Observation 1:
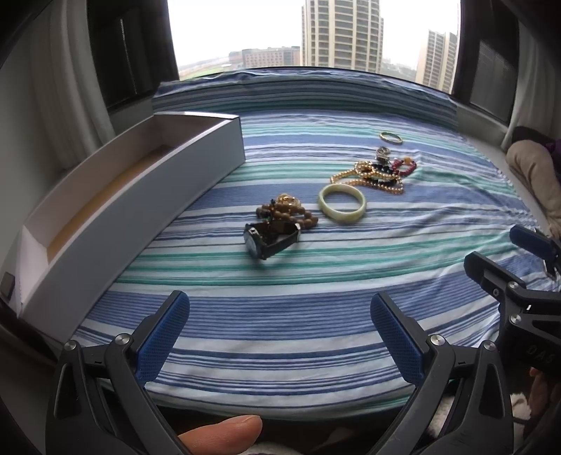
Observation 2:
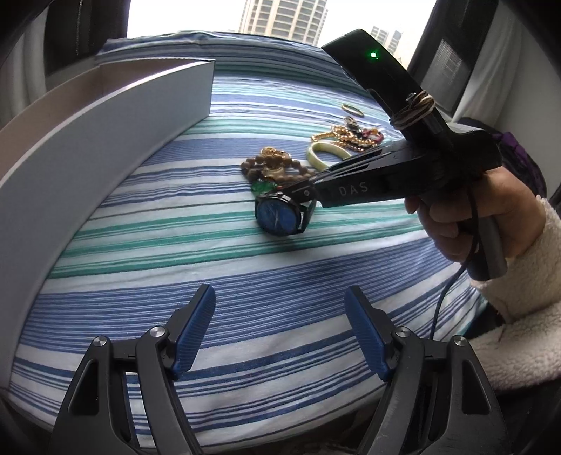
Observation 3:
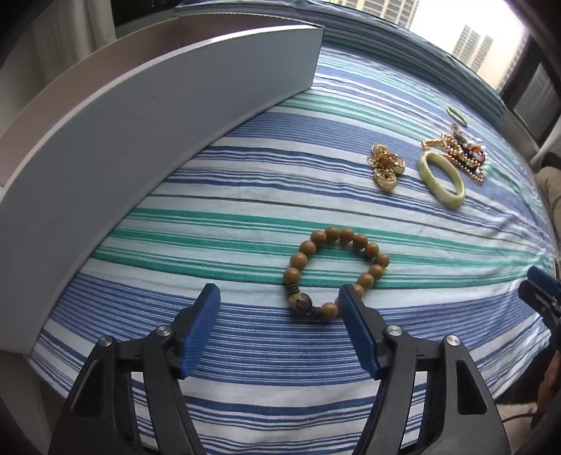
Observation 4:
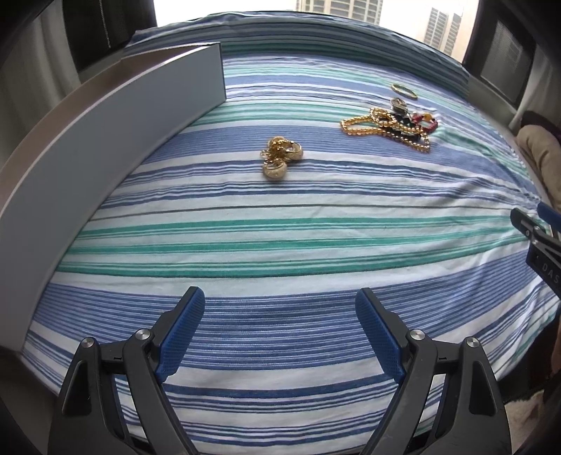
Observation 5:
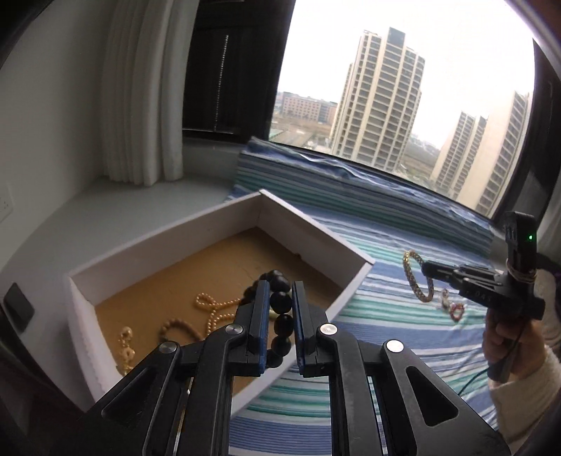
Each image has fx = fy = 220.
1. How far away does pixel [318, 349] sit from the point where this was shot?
Pixel [318, 349] sits about 7.0 centimeters away.
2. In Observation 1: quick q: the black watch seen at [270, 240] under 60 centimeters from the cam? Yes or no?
yes
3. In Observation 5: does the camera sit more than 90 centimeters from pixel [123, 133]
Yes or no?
no
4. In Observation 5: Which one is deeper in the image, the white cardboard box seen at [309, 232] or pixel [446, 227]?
Pixel [446, 227] is further.
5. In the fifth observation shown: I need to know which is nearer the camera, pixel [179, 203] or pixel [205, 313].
It's pixel [205, 313].
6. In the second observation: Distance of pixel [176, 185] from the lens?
20.2 centimeters, roughly.
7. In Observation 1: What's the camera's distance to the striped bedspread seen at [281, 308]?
Roughly 22.5 centimeters from the viewpoint.
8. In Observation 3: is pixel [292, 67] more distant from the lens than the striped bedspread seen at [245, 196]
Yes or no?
yes
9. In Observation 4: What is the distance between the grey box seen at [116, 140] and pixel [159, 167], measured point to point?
~6.1 centimeters
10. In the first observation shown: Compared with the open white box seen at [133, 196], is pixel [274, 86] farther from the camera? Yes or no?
yes
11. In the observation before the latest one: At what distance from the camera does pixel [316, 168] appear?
20.5 centimeters, roughly.
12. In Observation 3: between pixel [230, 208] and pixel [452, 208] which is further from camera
My answer is pixel [452, 208].
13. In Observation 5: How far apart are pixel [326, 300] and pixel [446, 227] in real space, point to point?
My estimate is 64.6 centimeters.
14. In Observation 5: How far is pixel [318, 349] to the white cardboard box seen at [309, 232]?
My estimate is 38.6 centimeters.
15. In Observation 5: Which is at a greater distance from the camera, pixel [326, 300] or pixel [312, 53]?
My answer is pixel [312, 53].
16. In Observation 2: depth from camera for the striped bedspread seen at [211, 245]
I'd say 17.2 centimeters.
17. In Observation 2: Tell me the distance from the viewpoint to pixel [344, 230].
The depth is 21.7 centimeters.
